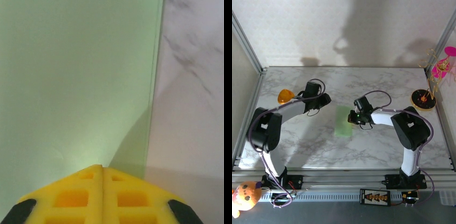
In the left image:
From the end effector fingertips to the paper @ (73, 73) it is 4.9 centimeters.
